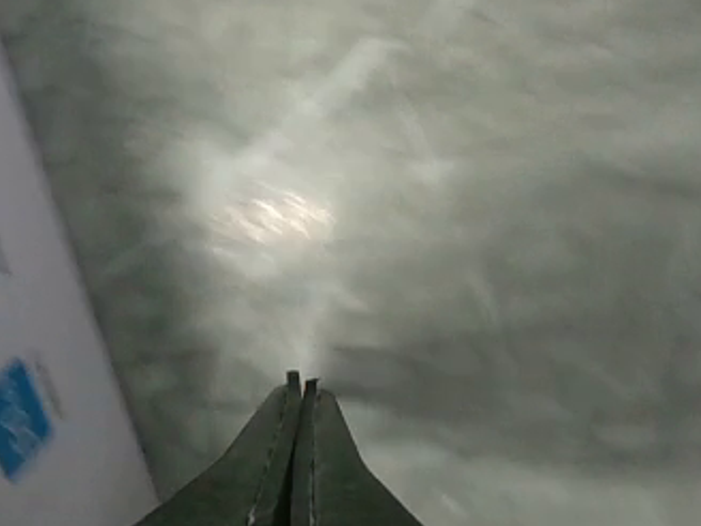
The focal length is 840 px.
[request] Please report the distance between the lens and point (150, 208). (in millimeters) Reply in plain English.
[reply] The distance from the camera to point (150, 208) is 152 millimeters.
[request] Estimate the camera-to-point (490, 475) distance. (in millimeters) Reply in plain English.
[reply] Point (490, 475) has a depth from the camera of 159 millimeters.
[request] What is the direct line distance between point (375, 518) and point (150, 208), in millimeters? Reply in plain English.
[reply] A straight line from point (375, 518) to point (150, 208) would be 84 millimeters long.
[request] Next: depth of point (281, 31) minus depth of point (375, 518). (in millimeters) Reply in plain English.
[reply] The additional distance from the camera to point (281, 31), beyond point (375, 518), is 49 millimeters.
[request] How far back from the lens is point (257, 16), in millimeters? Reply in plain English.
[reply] From where the picture was taken, point (257, 16) is about 136 millimeters away.
